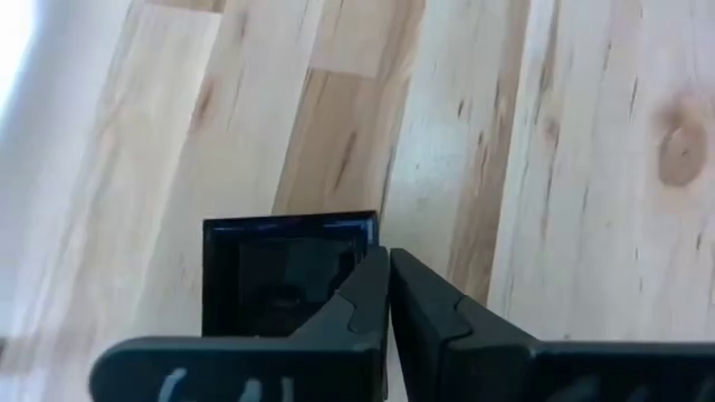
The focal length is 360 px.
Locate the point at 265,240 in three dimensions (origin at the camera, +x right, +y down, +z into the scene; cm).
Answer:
(-3.2, 1.2, 12.2)

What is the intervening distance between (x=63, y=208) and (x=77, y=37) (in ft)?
0.252

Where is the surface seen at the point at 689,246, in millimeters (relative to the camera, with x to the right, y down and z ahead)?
(119, 15, 129)

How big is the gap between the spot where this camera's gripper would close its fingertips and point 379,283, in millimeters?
31

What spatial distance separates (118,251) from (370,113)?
4.46 inches

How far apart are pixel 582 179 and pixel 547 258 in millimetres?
33

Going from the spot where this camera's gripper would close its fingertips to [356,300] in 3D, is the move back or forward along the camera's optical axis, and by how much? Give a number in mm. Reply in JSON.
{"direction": "back", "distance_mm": 39}

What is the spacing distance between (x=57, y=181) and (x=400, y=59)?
150mm

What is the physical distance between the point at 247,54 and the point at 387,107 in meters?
0.064

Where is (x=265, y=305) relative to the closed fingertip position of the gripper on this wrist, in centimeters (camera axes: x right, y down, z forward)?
(-4.2, 1.4, 1.1)

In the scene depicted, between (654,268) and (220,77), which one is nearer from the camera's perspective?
(654,268)

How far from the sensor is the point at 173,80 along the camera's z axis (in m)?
0.152

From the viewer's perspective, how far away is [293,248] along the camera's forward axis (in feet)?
0.400

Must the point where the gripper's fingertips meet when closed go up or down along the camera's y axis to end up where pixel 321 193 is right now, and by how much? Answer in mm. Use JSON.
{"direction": "up", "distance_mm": 23}

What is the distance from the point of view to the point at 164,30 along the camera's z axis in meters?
0.157

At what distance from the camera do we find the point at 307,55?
0.494 ft

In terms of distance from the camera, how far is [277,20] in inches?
6.07

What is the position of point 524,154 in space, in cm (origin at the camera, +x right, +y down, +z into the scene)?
(6.3, -1.9, 13.8)

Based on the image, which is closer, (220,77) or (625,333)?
(625,333)

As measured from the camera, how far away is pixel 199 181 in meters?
0.144

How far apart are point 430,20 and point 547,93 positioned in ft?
0.184

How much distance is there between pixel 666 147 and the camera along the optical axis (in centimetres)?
13.6

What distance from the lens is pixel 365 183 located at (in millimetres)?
140

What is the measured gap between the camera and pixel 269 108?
14.7 cm
